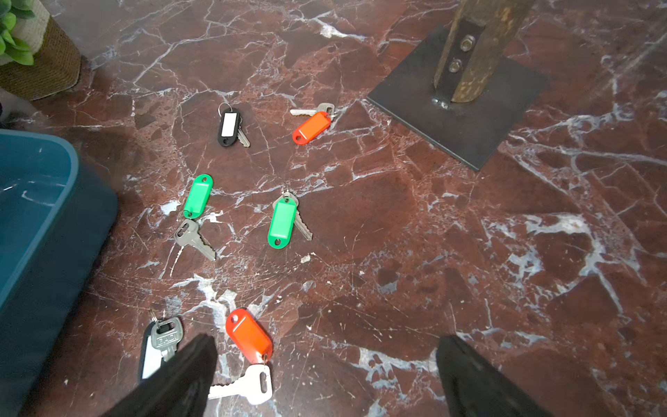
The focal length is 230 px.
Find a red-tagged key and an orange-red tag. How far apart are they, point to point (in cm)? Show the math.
Red-tagged key: at (246, 332), depth ~ 19.8 cm
Orange-red tag: at (318, 122), depth ~ 26.5 cm
Gap across the image ~ 19.8 cm
Depth gap = 26.5 - 19.8 = 6.7 cm
Straight-line distance = sqrt(gap across the image**2 + depth gap**2) = sqrt(19.8**2 + 6.7**2) = 20.9 cm
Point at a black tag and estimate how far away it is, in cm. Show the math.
Location: (230, 120)
Edges: (226, 146), (232, 107)
Size in pixels = sqrt((232 - 226)**2 + (146 - 107)**2) = 39 px
Physical size ~ 4.6 cm
Distance = focal length * physical size / size in pixels = 230 * 4.6 / 39 = 27.1 cm
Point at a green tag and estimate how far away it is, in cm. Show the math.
Location: (200, 191)
Edges: (190, 218), (207, 174)
Size in pixels = sqrt((207 - 190)**2 + (218 - 174)**2) = 47 px
Physical size ~ 4.8 cm
Distance = focal length * physical size / size in pixels = 230 * 4.8 / 47 = 23.5 cm
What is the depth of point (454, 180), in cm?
23.2
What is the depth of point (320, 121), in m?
0.265
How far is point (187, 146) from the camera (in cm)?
27.6
